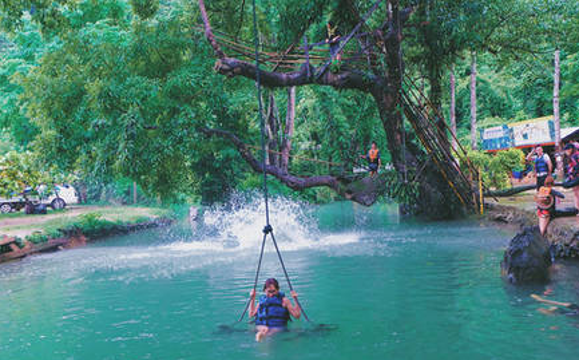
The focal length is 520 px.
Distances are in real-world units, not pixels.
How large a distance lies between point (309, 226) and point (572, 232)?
12998mm

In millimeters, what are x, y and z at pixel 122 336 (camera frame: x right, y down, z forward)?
(-2661, 2490, 8142)

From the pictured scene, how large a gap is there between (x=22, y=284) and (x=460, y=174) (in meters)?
16.0

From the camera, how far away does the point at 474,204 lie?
21164mm

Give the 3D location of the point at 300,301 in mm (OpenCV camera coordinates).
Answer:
(201, 2301, 9749)

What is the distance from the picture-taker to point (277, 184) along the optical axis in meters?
35.1

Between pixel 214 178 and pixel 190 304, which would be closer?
pixel 190 304

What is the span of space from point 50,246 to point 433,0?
18.0 meters

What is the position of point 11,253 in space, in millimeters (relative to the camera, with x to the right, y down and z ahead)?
(-10190, 2696, 18836)

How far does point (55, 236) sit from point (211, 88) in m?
9.40

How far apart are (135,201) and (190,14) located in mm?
25611

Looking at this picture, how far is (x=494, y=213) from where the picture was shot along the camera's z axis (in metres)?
20.4

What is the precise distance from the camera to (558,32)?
68.1 ft

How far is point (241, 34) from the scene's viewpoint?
25.6 metres

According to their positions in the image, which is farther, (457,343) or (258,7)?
(258,7)

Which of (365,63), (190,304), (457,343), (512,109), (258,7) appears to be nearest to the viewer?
(457,343)

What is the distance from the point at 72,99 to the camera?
21777mm

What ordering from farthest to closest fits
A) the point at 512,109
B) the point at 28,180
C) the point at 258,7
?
the point at 512,109, the point at 28,180, the point at 258,7

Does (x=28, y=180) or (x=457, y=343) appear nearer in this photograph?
(x=457, y=343)

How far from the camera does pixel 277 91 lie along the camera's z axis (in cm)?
3430

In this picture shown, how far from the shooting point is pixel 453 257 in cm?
1346

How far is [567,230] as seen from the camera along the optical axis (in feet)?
41.5

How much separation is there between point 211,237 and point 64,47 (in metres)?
10.2
